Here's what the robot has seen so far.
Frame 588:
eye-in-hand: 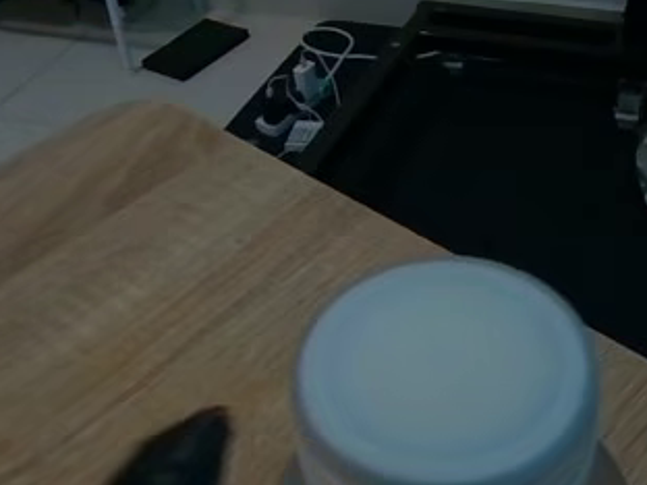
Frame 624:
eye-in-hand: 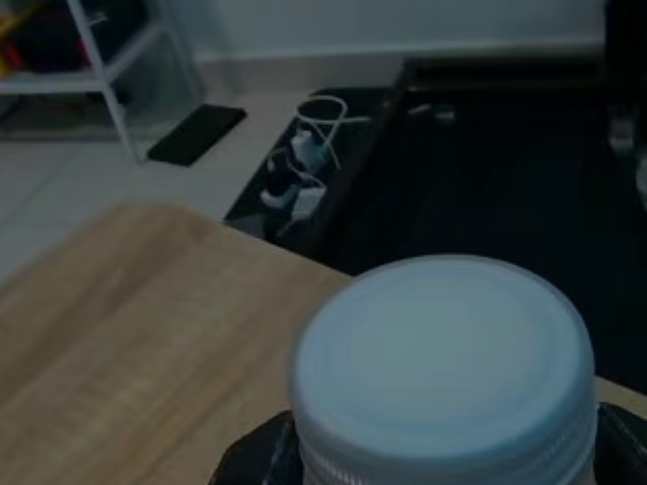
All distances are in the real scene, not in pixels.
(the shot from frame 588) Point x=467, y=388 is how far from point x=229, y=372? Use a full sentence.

The segment joining point x=229, y=372 and point x=467, y=388 has a length of 188 mm.

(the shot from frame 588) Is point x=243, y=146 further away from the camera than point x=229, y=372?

Yes

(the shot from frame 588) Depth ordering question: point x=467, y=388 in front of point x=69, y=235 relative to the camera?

Yes

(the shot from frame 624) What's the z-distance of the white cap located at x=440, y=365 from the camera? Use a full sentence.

The distance between the lens and the white cap located at x=440, y=365 is 93 mm.

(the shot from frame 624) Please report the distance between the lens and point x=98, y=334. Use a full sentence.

Along the camera's viewing axis, point x=98, y=334 is 351 mm out.

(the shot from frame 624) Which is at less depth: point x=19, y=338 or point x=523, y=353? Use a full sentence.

From the camera's viewpoint, the closer of point x=19, y=338 and point x=523, y=353 is point x=523, y=353.

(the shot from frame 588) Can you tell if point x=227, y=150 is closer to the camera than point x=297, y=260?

No

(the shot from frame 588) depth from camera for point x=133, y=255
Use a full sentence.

Point x=133, y=255 is at a depth of 323 mm.

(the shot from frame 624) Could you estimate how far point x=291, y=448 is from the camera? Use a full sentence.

The photo places point x=291, y=448 at a depth of 94 mm.

